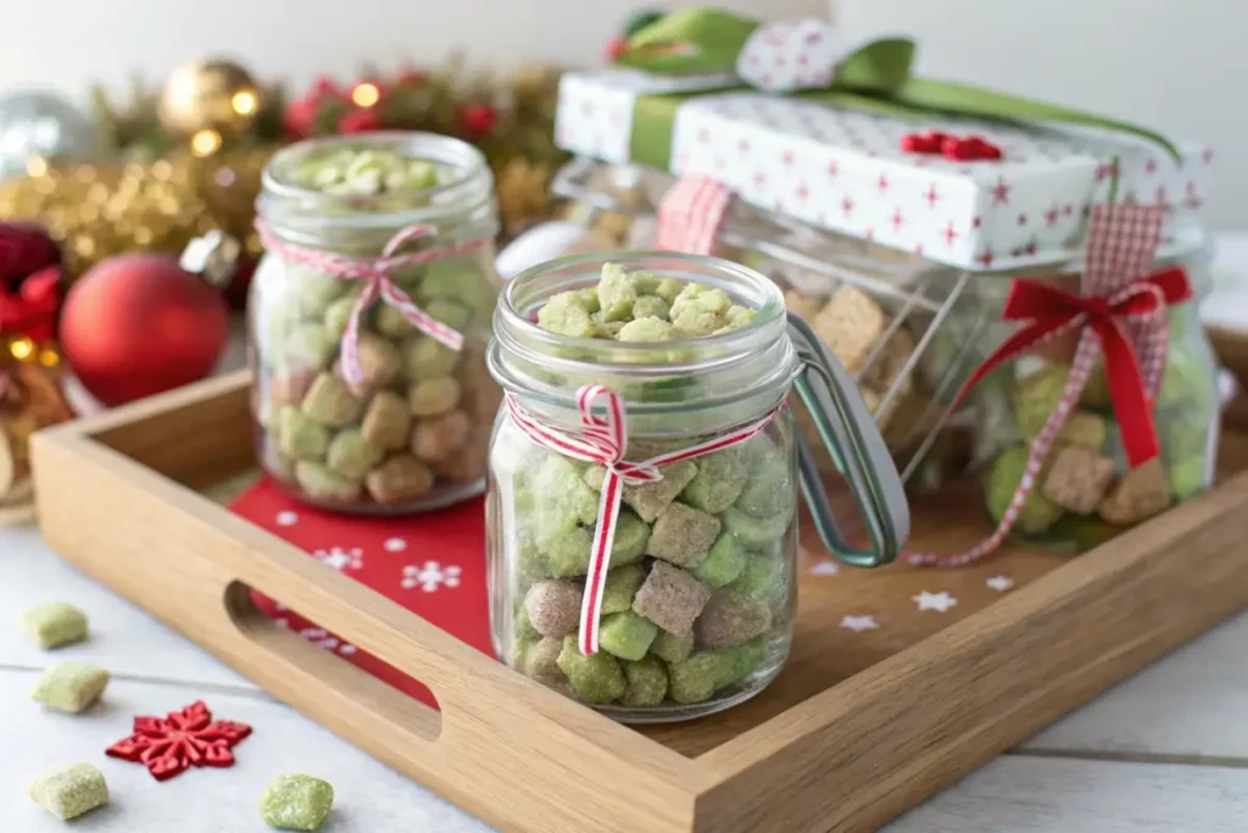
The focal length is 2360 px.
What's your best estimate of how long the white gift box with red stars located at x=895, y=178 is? around 7.2 in
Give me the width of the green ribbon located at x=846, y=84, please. around 0.7 in
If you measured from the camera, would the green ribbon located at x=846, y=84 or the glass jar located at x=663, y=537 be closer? the glass jar
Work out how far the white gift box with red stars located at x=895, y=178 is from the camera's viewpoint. around 25.3 in
